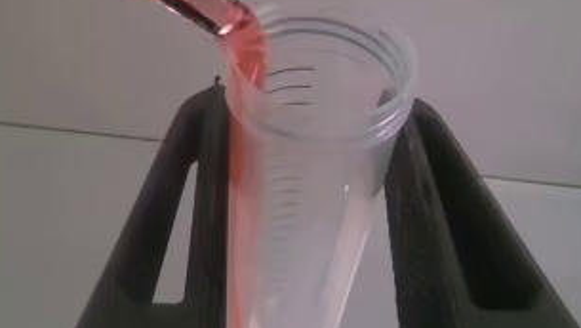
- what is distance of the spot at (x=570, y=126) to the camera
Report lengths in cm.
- 126.2 cm
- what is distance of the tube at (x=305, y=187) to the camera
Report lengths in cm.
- 11.6 cm
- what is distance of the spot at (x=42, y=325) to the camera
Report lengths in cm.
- 100.1 cm
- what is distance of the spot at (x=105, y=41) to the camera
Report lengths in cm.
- 116.5 cm
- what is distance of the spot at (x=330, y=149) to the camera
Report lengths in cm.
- 10.9 cm
